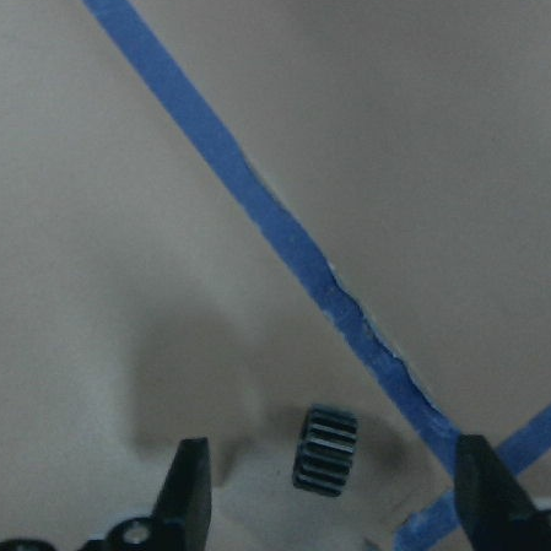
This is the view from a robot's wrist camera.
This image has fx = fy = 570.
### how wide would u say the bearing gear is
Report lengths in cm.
1.5

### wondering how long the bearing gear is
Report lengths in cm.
2.2

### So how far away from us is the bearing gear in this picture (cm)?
14.8

